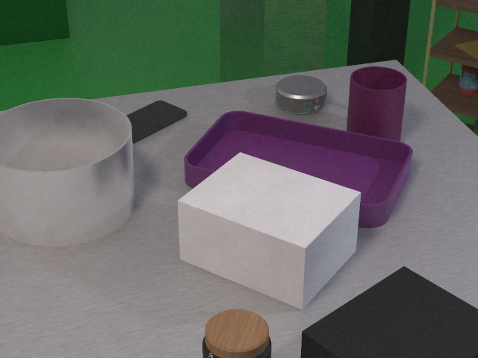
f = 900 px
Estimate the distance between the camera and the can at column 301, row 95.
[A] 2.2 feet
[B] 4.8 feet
B
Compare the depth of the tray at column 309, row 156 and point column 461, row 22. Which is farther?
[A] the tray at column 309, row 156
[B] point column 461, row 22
B
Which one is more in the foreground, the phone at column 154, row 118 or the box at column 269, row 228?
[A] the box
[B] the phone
A
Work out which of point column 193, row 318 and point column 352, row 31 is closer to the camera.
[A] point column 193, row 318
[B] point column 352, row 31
A
